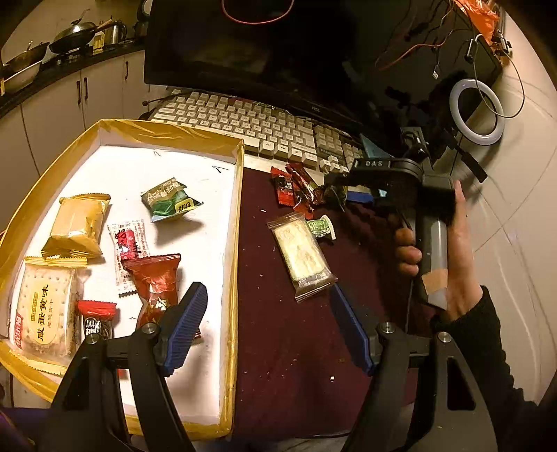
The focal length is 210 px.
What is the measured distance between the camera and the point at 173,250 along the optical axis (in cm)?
18.6

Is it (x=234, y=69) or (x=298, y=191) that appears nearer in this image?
(x=298, y=191)

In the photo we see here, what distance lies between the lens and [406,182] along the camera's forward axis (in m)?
0.183

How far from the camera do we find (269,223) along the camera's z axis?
0.247 meters

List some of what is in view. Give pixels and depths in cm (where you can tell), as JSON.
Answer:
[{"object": "gold-edged tray", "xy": [233, 243], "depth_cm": 17.4}, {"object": "cracker pack", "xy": [45, 309]}, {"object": "maroon cloth", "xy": [285, 347], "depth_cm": 16.5}, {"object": "small green sweet", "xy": [320, 228], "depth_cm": 24.7}, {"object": "clear biscuit bar", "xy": [301, 257]}]

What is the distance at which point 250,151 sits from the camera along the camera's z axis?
321mm

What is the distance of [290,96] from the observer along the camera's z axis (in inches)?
14.25

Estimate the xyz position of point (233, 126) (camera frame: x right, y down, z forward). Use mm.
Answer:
(-59, -166, 319)

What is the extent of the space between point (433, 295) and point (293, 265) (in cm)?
14.6

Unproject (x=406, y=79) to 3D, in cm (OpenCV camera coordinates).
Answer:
(27.4, -30.0, 28.6)

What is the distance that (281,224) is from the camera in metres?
0.240

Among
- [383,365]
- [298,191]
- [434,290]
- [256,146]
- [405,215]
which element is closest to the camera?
[383,365]

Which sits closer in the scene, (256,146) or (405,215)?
(405,215)

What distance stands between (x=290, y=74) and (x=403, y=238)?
0.337 m

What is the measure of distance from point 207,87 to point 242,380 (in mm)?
454

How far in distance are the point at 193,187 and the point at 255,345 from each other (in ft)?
0.612

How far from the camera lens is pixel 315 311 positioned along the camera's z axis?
0.642 feet

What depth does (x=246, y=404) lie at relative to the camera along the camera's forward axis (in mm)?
124
